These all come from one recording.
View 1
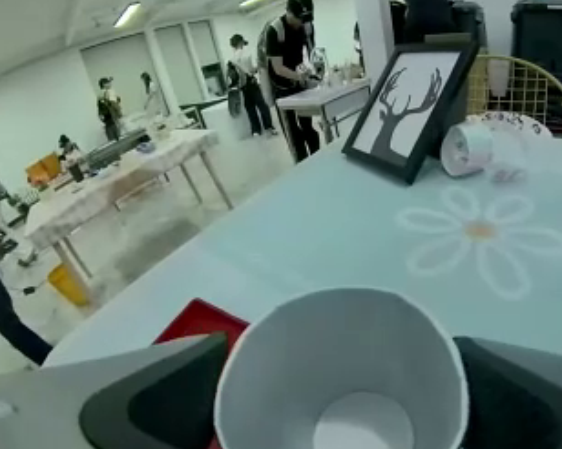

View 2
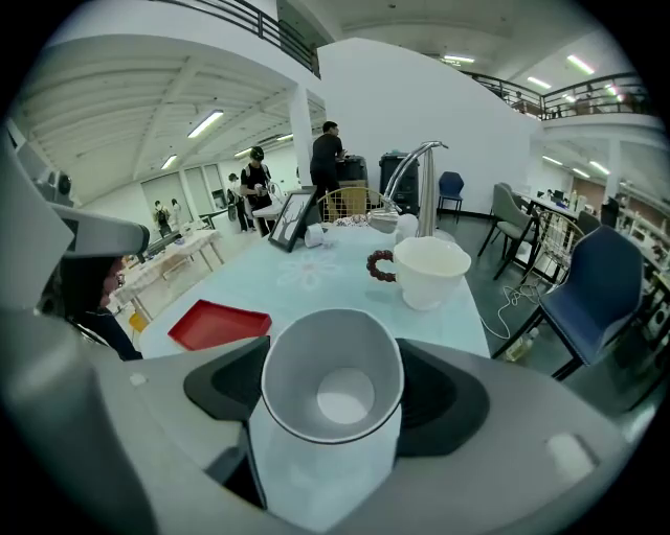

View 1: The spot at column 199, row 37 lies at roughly 5.06 metres from the camera.
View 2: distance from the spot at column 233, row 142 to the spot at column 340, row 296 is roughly 5.84 metres
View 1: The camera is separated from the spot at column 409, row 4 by 1.55 metres.
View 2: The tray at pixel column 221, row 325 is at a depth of 0.24 metres.
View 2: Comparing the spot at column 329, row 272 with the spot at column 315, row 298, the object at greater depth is the spot at column 329, row 272.
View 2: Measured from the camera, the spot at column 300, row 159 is 2.27 metres away.
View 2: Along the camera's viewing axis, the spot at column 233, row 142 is 3.61 metres out.
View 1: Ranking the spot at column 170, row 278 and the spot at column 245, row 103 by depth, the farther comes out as the spot at column 245, row 103.
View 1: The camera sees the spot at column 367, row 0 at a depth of 1.84 metres.
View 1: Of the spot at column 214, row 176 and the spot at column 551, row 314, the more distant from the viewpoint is the spot at column 214, row 176.
